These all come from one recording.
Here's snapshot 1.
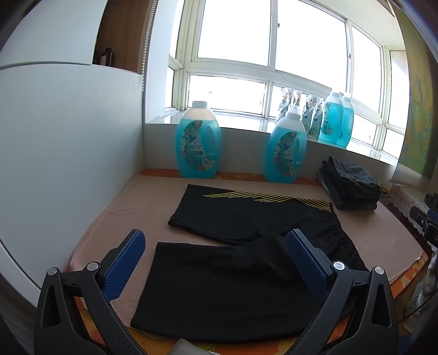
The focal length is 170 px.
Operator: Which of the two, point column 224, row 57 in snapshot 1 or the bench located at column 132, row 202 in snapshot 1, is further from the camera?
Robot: point column 224, row 57 in snapshot 1
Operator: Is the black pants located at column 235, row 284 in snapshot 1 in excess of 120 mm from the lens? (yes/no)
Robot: Yes.
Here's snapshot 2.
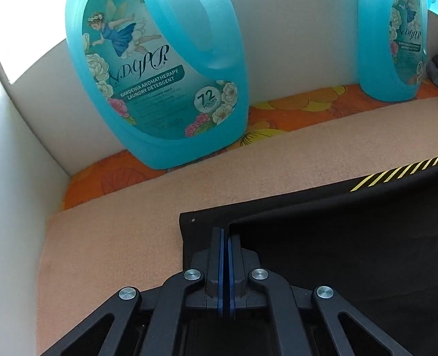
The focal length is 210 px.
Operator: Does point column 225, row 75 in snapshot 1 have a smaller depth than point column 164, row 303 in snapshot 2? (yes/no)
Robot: No.
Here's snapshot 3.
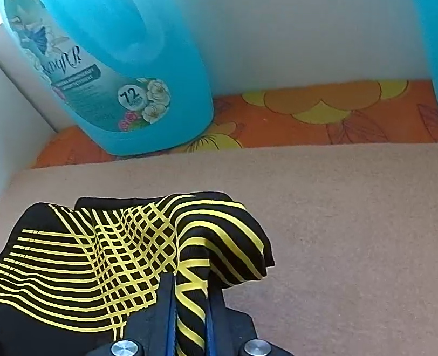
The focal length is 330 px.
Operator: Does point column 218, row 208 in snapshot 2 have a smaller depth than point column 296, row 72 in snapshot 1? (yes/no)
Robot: Yes.
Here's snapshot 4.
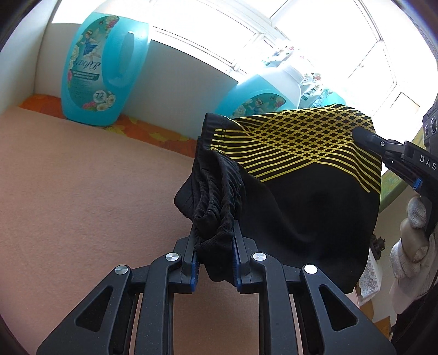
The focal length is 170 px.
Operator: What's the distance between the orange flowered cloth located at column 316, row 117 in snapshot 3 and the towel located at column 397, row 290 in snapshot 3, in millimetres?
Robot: 151
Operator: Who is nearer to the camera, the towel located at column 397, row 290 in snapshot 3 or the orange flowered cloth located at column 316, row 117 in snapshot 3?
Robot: towel
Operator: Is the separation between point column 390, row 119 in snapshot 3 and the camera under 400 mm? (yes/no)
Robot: Yes.
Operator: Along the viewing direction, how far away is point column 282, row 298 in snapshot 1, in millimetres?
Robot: 200
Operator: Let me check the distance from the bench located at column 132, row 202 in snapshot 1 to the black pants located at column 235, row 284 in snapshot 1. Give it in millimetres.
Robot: 335
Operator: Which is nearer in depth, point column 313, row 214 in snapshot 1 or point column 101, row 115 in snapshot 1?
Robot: point column 101, row 115 in snapshot 1
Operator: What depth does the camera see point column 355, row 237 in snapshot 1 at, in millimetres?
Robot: 358
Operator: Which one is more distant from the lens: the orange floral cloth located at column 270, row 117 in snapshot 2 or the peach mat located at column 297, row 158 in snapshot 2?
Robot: orange floral cloth
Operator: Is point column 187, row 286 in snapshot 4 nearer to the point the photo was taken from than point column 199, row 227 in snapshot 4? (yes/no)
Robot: Yes.
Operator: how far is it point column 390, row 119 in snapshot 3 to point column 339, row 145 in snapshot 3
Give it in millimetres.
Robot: 49
